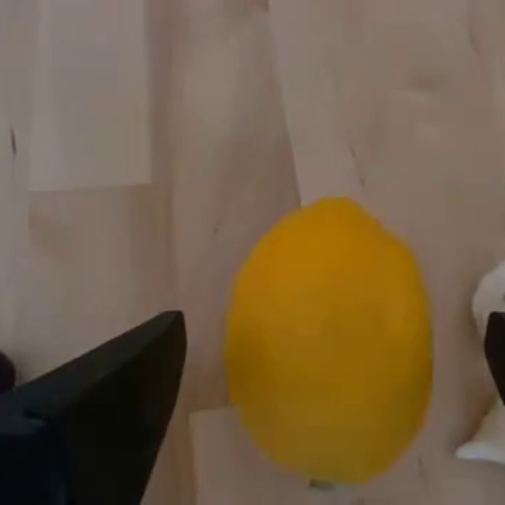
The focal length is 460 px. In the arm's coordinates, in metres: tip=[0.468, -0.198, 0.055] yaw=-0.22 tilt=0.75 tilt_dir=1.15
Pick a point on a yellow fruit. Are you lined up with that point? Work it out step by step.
Yellow fruit: pixel (330, 341)
Where the gripper would land if lowered straight down: (343, 336)
Offset right in the image ≈ -0.004 m
Offset up in the image ≈ -0.003 m
Image right, in the arm's axes = (cos(yaw), sin(yaw)) = (cos(-0.22), sin(-0.22)) = (0.976, -0.218)
Image up, in the arm's axes = (-sin(yaw), cos(yaw)) = (0.218, 0.976)
Move = offset right × image right + offset up × image up = -0.004 × (0.976, -0.218) + (-0.003) × (0.218, 0.976) = (-0.005, -0.002) m
New position = tip + move = (0.468, -0.198) + (-0.005, -0.002) = (0.463, -0.200) m
Distance to move = √((-0.005)² + (-0.002)²) = 0.005 m
Lined up (within 0.02 m)? 0.005 < 0.02, so yes
